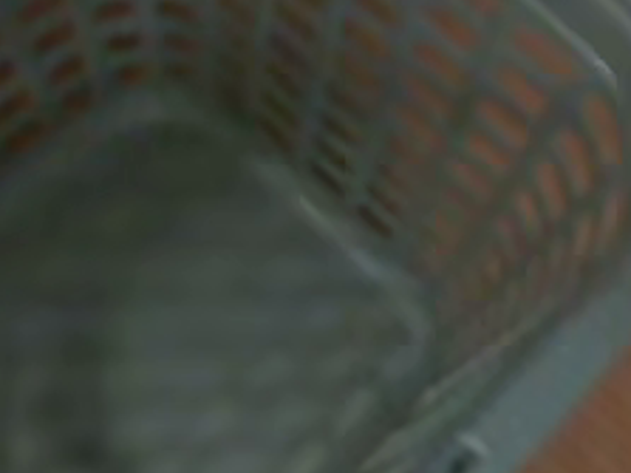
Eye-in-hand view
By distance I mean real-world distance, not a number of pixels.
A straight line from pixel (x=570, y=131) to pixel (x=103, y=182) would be 27.1 centimeters long.
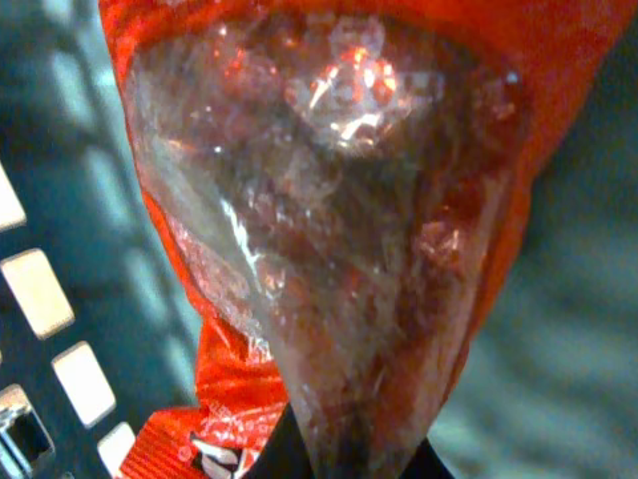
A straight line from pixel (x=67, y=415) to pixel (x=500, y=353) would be 13.3 centimeters long.
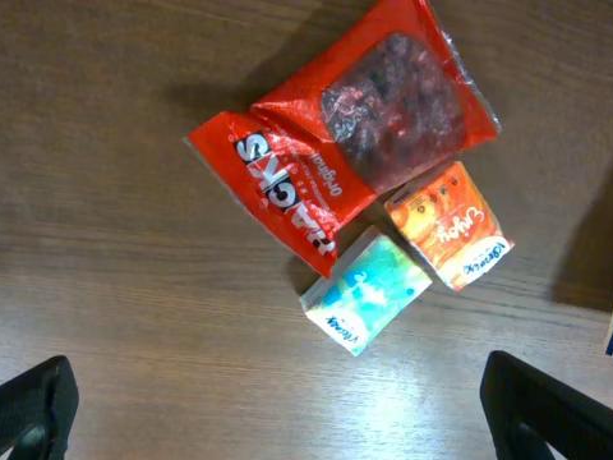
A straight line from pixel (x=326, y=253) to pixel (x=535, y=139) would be 16.8 centimeters long.
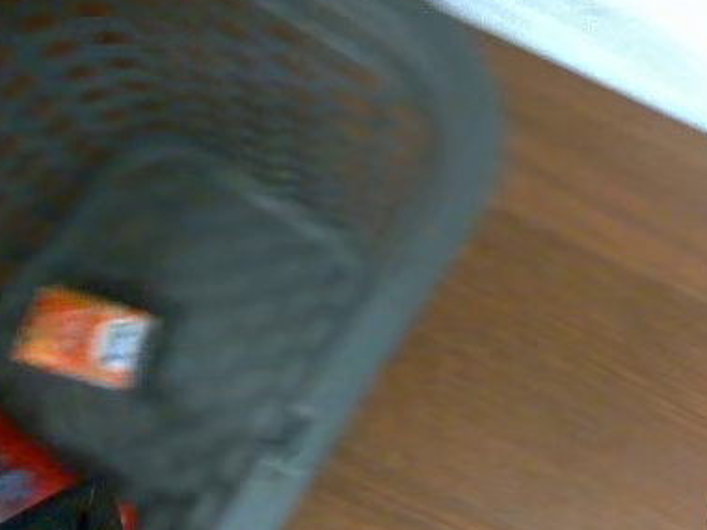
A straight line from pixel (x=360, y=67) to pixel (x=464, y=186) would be 8.3 centimeters long.
